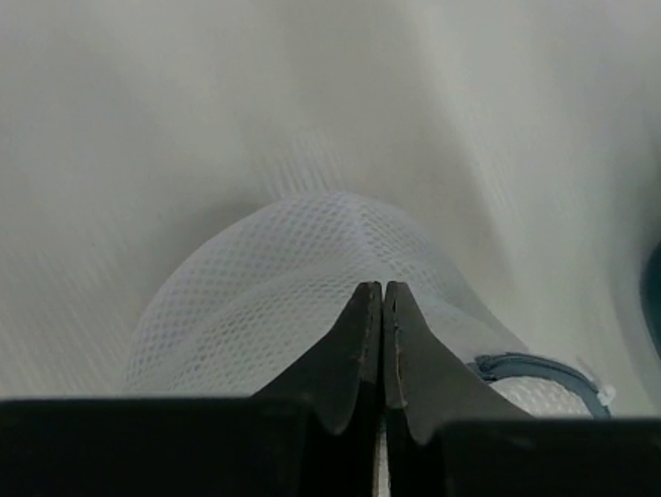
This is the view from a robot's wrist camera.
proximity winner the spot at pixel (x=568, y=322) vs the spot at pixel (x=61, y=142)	the spot at pixel (x=61, y=142)
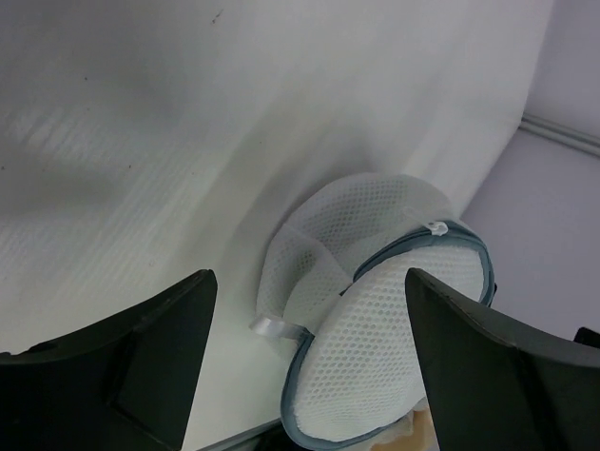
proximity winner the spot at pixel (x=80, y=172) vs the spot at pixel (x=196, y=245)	the spot at pixel (x=80, y=172)
